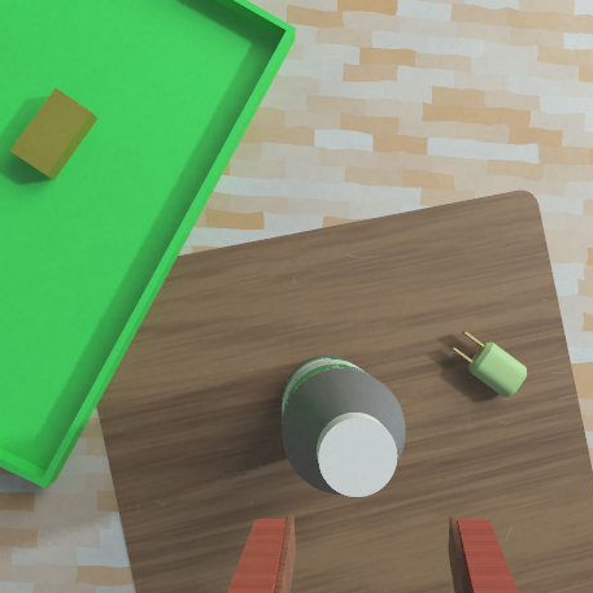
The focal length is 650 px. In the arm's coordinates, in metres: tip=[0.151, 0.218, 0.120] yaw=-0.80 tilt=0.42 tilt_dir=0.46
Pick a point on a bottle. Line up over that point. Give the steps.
Bottle: pixel (348, 437)
Going straight down, the gripper lands at: (333, 441)
Offset right in the picture ≈ 0.006 m
Offset up in the picture ≈ 0.001 m
Picture right, in the arm's axes = (cos(yaw), sin(yaw)) = (cos(-0.80), sin(-0.80)) = (0.697, -0.717)
Picture up, in the arm's axes = (-sin(yaw), cos(yaw)) = (0.717, 0.697)
Move = offset right * picture right + offset up * picture up = 0.006 * (0.697, -0.717) + 0.001 * (0.717, 0.697) = (0.005, -0.004) m
New position = tip + move = (0.151, 0.218) + (0.005, -0.004) = (0.156, 0.214) m
Distance to move = sqrt(0.005^2 + (-0.004)^2) = 0.006 m
Lined up before the move (within 0.02 m)? 0.006 < 0.02, so yes
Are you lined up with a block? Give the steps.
Block: pixel (53, 134)
Going straight down, the gripper lands at: (333, 441)
Offset right in the picture ≈ -0.154 m
Offset up in the picture ≈ 0.158 m
Picture right, in the arm's axes = (cos(yaw), sin(yaw)) = (cos(-0.80), sin(-0.80)) = (0.697, -0.717)
Picture up, in the arm's axes = (-sin(yaw), cos(yaw)) = (0.717, 0.697)
Move = offset right * picture right + offset up * picture up = -0.154 * (0.697, -0.717) + 0.158 * (0.717, 0.697) = (0.006, 0.221) m
New position = tip + move = (0.151, 0.218) + (0.006, 0.221) = (0.157, 0.439) m
Distance to move = sqrt(0.006^2 + 0.221^2) = 0.221 m
Lined up (within 0.02 m)? 0.221 >= 0.02, so no
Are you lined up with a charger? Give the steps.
Charger: pixel (495, 367)
Going straight down, the gripper lands at: (333, 441)
Offset right in the picture ≈ 0.117 m
Offset up in the picture ≈ 0.013 m
Picture right, in the arm's axes = (cos(yaw), sin(yaw)) = (cos(-0.80), sin(-0.80)) = (0.697, -0.717)
Picture up, in the arm's axes = (-sin(yaw), cos(yaw)) = (0.717, 0.697)
Move = offset right * picture right + offset up * picture up = 0.117 * (0.697, -0.717) + 0.013 * (0.717, 0.697) = (0.091, -0.075) m
New position = tip + move = (0.151, 0.218) + (0.091, -0.075) = (0.242, 0.143) m
Distance to move = sqrt(0.091^2 + (-0.075)^2) = 0.118 m
Lined up (within 0.02 m)? 0.118 >= 0.02, so no
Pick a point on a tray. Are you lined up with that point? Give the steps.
Tray: pixel (88, 230)
Going straight down, the gripper lands at: (333, 441)
Offset right in the picture ≈ -0.137 m
Offset up in the picture ≈ 0.103 m
Picture right, in the arm's axes = (cos(yaw), sin(yaw)) = (cos(-0.80), sin(-0.80)) = (0.697, -0.717)
Picture up, in the arm's axes = (-sin(yaw), cos(yaw)) = (0.717, 0.697)
Move = offset right * picture right + offset up * picture up = -0.137 * (0.697, -0.717) + 0.103 * (0.717, 0.697) = (-0.022, 0.170) m
New position = tip + move = (0.151, 0.218) + (-0.022, 0.170) = (0.129, 0.388) m
Distance to move = sqrt((-0.022)^2 + 0.170^2) = 0.171 m
Lined up (within 0.02 m)? 0.171 >= 0.02, so no
